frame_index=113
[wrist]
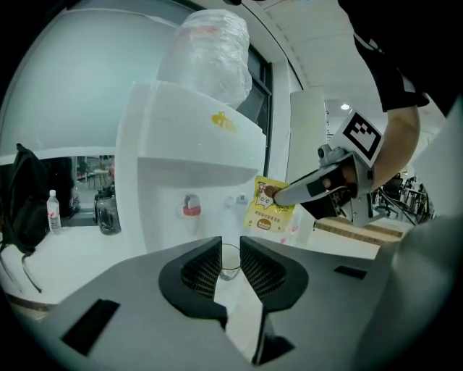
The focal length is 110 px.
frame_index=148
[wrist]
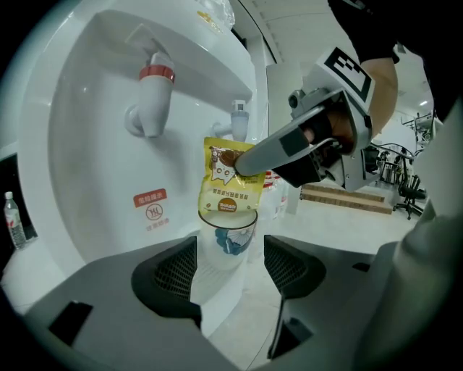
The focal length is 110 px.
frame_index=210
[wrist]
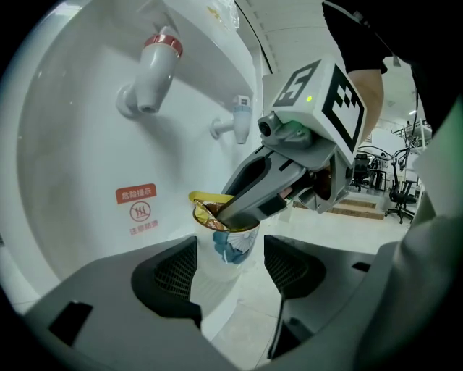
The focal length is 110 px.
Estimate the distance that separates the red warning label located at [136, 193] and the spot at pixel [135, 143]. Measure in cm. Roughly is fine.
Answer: About 5cm.
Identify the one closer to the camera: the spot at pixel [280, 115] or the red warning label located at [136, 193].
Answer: The red warning label located at [136, 193].
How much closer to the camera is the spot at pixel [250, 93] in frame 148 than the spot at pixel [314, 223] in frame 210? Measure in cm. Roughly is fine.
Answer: 102cm.
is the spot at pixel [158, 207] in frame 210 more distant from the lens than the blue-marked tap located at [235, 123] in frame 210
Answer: No.
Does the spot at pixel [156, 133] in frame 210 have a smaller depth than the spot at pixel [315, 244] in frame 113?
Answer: Yes.
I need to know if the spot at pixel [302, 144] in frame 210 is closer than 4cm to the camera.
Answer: No.
